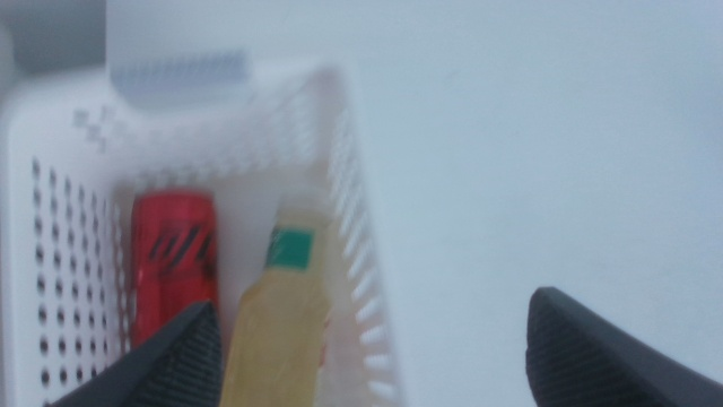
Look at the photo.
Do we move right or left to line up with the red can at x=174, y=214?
Left
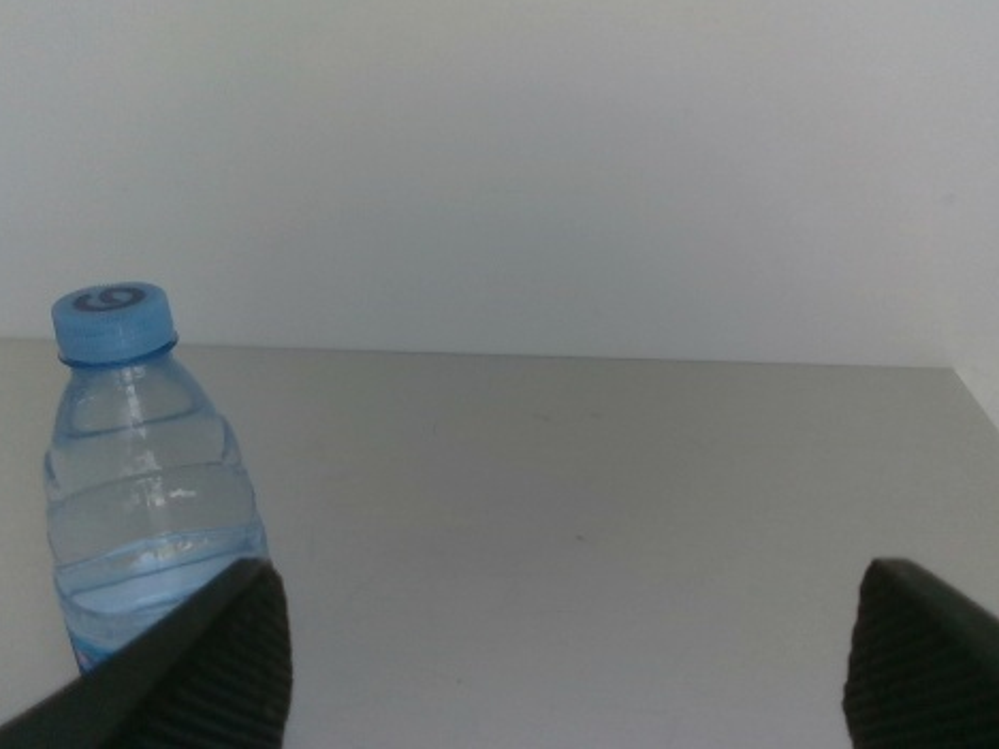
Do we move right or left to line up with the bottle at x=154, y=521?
Left
